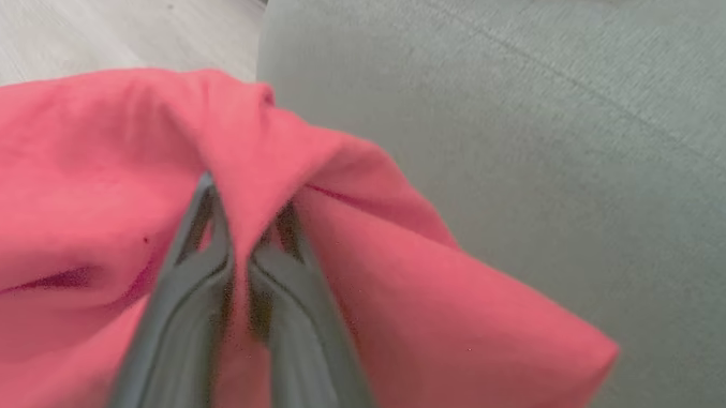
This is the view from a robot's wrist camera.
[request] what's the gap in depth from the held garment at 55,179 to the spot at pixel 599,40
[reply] 274 mm
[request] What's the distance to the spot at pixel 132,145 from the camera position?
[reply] 115 mm
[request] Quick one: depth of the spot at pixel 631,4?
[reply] 402 mm
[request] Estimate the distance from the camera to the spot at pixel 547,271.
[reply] 422 mm
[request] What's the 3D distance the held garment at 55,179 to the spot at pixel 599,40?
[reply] 376 mm
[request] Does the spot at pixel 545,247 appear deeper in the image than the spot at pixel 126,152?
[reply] yes
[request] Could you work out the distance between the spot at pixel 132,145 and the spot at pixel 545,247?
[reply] 352 mm
